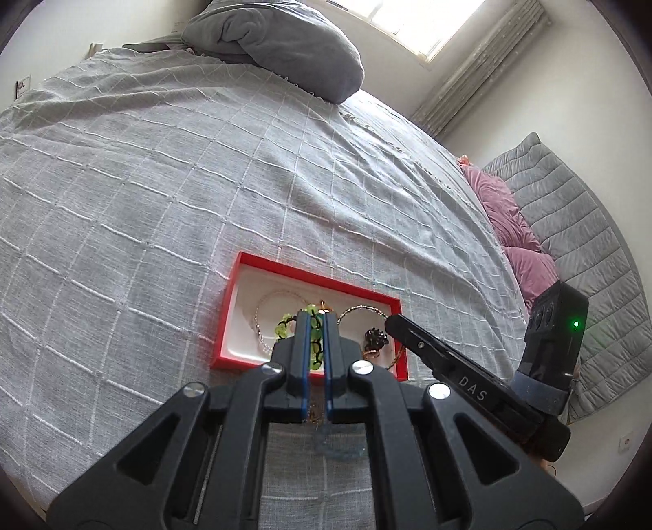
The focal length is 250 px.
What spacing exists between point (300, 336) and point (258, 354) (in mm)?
105

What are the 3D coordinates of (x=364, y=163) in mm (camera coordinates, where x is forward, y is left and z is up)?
(552, -114, 219)

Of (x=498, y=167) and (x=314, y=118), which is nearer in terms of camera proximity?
(x=314, y=118)

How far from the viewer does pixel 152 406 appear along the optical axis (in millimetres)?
145

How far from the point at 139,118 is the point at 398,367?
505 mm

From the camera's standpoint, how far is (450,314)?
1.342 ft

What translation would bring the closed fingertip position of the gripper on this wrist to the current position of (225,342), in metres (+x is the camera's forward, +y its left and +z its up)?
(0.042, 0.068, -0.029)

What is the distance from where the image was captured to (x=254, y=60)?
1.822ft

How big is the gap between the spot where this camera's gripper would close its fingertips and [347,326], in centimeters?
11.7

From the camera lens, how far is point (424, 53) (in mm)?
1617

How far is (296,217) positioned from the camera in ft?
1.12

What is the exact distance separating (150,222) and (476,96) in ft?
9.38

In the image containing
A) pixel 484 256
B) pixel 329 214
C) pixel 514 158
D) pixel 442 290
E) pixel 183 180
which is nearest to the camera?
pixel 183 180

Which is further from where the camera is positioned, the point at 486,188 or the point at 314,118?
the point at 486,188

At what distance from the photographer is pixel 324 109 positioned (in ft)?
2.11

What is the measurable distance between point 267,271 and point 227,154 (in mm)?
224

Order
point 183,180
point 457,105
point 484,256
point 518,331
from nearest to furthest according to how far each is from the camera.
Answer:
1. point 183,180
2. point 518,331
3. point 484,256
4. point 457,105

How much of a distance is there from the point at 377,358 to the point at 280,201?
242 mm

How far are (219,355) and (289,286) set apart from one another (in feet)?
0.31

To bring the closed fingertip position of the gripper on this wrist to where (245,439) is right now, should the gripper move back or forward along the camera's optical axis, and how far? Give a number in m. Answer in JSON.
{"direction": "back", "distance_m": 0.084}

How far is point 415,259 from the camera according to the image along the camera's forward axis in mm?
418

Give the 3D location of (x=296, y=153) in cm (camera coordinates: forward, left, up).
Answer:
(43.0, 3.5, 18.9)

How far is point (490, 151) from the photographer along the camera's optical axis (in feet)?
5.42

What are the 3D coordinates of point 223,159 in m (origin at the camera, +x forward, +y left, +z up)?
(0.332, 0.135, 0.143)

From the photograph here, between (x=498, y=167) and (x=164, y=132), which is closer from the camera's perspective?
(x=164, y=132)

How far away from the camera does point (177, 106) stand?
0.34 m

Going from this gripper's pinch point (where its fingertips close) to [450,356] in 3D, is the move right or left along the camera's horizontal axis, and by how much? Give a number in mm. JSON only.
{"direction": "right", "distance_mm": 81}
